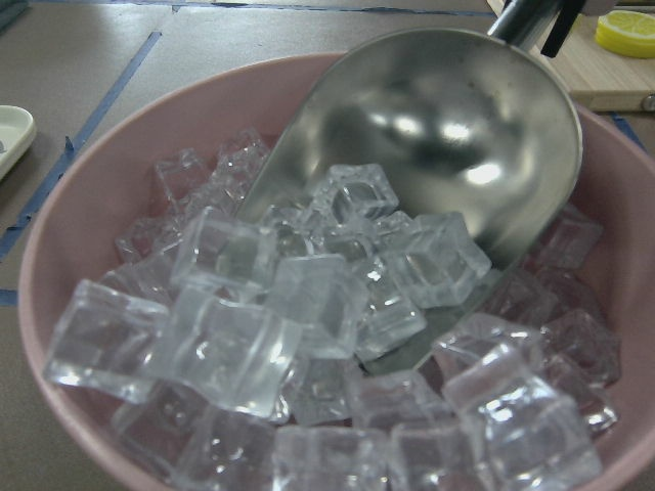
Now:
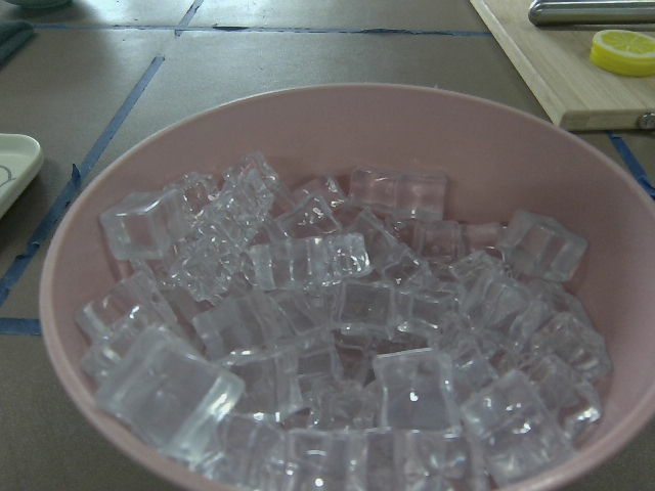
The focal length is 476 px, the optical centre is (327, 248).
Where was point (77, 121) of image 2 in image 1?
[71, 95]
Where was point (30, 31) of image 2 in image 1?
[24, 4]
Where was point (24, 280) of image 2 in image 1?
[14, 253]
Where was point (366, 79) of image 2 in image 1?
hidden
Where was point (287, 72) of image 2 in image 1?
[286, 49]
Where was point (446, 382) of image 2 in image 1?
moved
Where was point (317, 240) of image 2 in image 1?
moved
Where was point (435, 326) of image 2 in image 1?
moved
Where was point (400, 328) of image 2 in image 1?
moved
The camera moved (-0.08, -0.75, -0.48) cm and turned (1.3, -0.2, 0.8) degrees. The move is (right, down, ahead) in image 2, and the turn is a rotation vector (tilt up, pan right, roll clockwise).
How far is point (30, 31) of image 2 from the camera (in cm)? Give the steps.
Same point in image 1: (24, 4)
Lens distortion: small
With the camera's turn undone = (24, 4) rotated by (-1.3, 0.2, -0.8) degrees = (26, 22)
Disparity in y = 22 − 31 = -9 px, too small to triangulate
Depth ≈ 51.3 cm
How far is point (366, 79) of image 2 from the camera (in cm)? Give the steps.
Same point in image 1: hidden, so can't triangulate
Depth ≈ 44.3 cm
